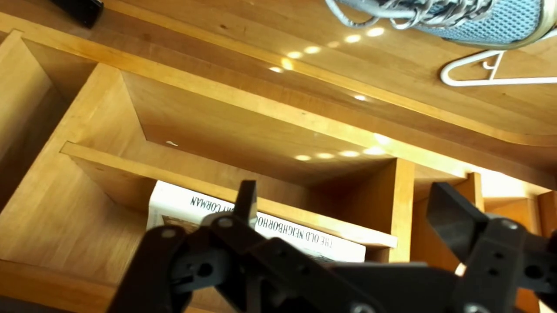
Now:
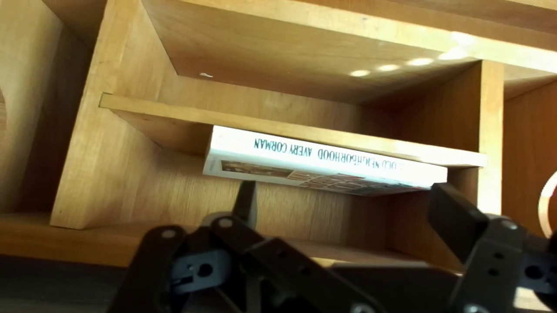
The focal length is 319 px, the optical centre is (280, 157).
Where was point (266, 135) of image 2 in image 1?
[204, 195]
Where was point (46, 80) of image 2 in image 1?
[20, 126]
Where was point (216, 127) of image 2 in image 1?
[159, 181]
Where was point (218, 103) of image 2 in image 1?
[178, 169]
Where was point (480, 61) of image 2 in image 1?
[396, 159]
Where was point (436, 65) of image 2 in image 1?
[363, 158]
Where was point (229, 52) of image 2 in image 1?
[192, 125]
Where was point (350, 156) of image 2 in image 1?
[277, 224]
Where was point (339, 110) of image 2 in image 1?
[288, 190]
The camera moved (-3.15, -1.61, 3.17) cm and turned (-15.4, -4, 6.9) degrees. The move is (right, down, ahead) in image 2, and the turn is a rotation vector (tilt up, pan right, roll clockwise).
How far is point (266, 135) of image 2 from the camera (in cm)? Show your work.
Same point in image 1: (204, 195)
Lens distortion: small
Without the rotation = (204, 195) rotated by (15.4, 4, -6.9) degrees = (227, 116)
Shift in x = 227 − 266 = -39 px
Pixels from centre = 227 − 280 = -53 px
Depth = (focal length × move right − pixels from centre × move ahead) / shift = (319 × (-3.15) − (-53) × 3.17) / (-39) = (-1004.85 − (-168.01)) / (-39) = -836.84 / (-39) = 21.5 cm
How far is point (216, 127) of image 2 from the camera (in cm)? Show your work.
Same point in image 1: (159, 181)
Lens distortion: small
Without the rotation = (159, 181) rotated by (15.4, 4, -6.9) degrees = (181, 108)
Shift in x = 181 − 216 = -35 px
Pixels from centre = 181 − 280 = -99 px
Depth = (focal length × move right − pixels from centre × move ahead) / shift = (319 × (-3.15) − (-99) × 3.17) / (-35) = (-1004.85 − (-313.83)) / (-35) = -691.02 / (-35) = 19.7 cm
